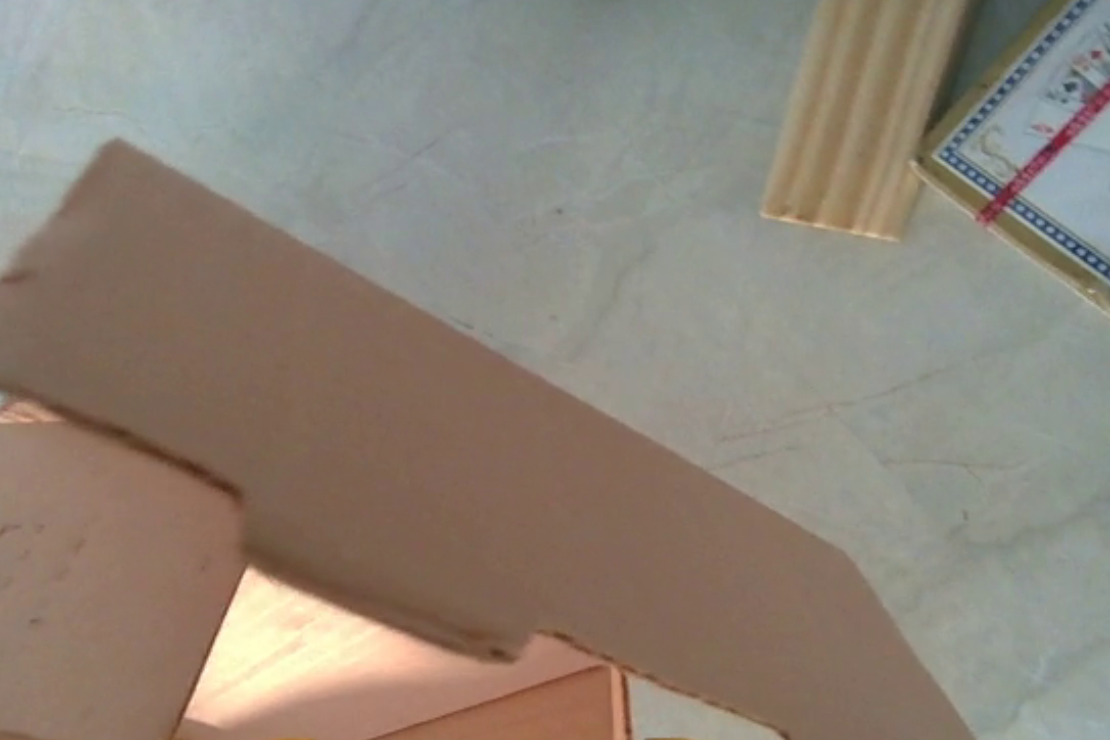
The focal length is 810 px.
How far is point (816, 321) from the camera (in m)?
0.196
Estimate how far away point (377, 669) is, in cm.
15.0
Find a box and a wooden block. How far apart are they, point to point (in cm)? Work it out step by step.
Box: at (1061, 221), depth ~ 14.8 cm
Wooden block: at (880, 48), depth ~ 16.4 cm
Offset in the image plane ~ 4.8 cm
Depth offset = 16.4 - 14.8 = 1.6 cm
Straight-line distance = sqrt(offset in the image plane**2 + depth offset**2) = sqrt(4.8**2 + 1.6**2) = 5.1 cm
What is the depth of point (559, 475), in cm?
7.2
